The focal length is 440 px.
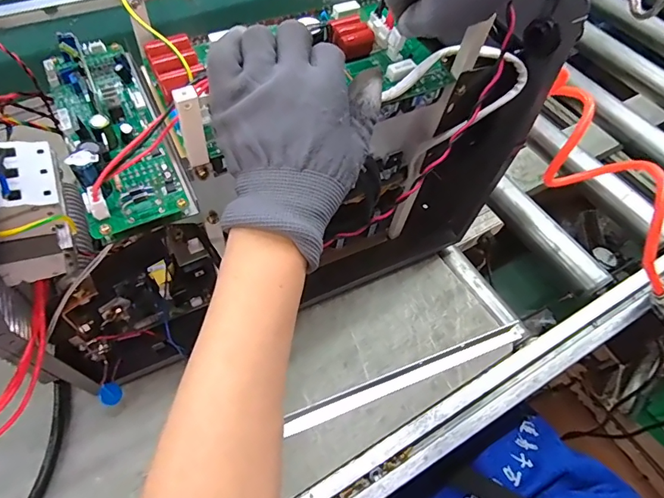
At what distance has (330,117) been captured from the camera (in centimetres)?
24.7

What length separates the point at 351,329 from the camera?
49.1cm

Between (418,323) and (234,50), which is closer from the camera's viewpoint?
(234,50)

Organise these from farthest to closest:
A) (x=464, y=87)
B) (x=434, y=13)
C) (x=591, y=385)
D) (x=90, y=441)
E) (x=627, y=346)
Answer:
(x=591, y=385) > (x=627, y=346) > (x=90, y=441) > (x=464, y=87) > (x=434, y=13)

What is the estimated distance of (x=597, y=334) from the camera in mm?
519

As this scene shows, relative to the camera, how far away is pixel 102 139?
26.4 cm

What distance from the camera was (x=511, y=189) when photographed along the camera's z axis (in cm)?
63.9

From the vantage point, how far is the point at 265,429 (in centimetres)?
23.1

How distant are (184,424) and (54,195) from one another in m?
0.152

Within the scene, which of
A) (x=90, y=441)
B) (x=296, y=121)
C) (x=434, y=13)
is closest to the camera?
(x=296, y=121)

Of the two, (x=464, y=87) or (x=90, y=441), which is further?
(x=90, y=441)

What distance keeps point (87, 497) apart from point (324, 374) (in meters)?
0.242

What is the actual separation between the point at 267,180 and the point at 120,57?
0.175 meters

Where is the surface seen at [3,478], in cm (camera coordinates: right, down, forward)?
(-28.9, 20.1, 37.0)

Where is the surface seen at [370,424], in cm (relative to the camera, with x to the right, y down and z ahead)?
(3.6, 17.0, 43.6)

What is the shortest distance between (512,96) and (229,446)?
0.337 meters

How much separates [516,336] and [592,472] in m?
0.176

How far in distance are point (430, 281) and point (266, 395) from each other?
342 millimetres

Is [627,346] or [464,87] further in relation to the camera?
[627,346]

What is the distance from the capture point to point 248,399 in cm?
22.4

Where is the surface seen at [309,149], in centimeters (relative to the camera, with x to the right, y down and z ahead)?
(-1.3, -5.7, 24.5)

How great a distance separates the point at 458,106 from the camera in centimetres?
37.3

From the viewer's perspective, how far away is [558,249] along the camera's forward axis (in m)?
0.602
